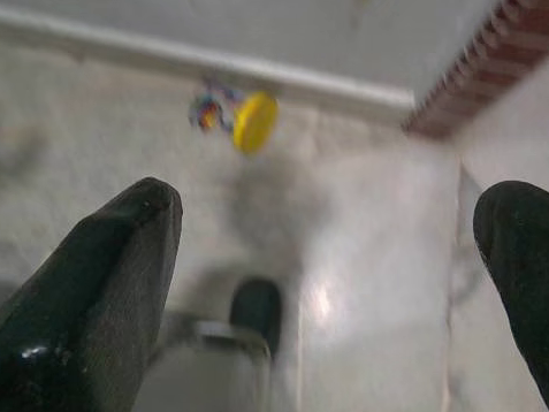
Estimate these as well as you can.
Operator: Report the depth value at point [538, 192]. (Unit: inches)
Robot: 3.5
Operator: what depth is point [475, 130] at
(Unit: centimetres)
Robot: 66.1
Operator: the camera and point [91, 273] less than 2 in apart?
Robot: No
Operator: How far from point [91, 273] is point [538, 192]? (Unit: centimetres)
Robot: 8.0
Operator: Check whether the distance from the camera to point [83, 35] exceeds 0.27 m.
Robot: Yes
